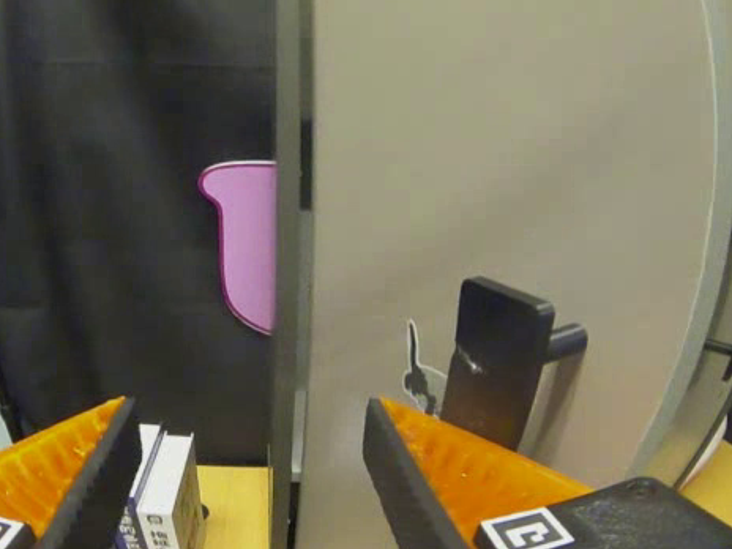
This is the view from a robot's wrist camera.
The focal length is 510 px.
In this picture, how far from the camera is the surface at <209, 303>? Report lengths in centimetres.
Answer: It's 68.1 cm away.
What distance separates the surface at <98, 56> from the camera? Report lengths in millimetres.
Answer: Its depth is about 522 mm.
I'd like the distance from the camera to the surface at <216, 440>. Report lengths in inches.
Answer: I'd say 30.5 in.
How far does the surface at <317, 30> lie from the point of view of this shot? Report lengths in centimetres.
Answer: I'd estimate 27.6 cm.
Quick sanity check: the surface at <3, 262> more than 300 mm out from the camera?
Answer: Yes
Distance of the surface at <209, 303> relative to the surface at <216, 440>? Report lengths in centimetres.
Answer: The distance is about 28.8 cm.
